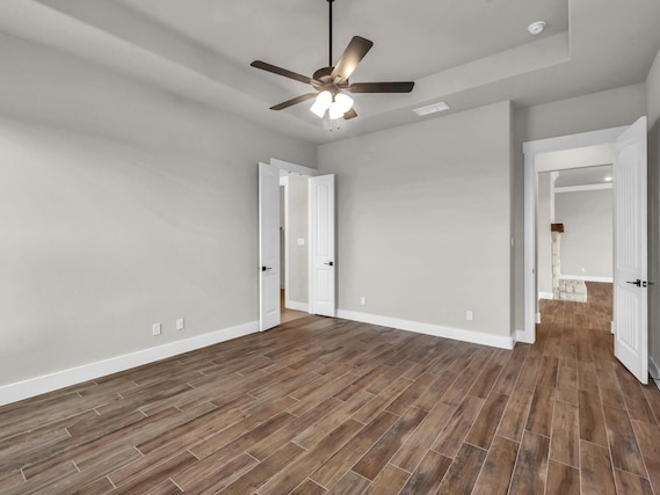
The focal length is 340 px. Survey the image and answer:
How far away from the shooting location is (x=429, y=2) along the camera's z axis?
2770 mm

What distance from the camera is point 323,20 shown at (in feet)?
9.66

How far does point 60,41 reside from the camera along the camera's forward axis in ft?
8.91

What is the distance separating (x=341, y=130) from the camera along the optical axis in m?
5.10

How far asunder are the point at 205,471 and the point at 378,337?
117 inches

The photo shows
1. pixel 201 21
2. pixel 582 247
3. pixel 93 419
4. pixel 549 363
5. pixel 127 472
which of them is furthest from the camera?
pixel 582 247

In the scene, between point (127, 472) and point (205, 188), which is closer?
point (127, 472)

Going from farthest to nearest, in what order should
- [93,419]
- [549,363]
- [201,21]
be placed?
[549,363]
[201,21]
[93,419]

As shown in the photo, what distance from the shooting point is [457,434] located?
2.32m

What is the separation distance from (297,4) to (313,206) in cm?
333

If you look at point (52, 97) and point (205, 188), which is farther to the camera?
point (205, 188)

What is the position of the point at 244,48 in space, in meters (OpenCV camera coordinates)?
(-0.86, -1.99, 3.33)

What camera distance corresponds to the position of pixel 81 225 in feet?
9.78

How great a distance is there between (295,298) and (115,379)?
11.8 feet

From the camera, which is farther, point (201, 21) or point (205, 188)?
point (205, 188)

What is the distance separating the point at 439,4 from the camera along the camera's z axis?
110 inches

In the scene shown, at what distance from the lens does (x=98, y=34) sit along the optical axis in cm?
264

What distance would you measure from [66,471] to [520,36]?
191 inches

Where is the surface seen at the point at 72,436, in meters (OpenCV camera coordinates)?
(-1.74, 1.28, 2.21)

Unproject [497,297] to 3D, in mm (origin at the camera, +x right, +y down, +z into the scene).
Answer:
(2030, 610, 4208)

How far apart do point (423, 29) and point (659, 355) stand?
359 centimetres

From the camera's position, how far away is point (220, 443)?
7.11ft

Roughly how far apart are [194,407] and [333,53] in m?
3.48
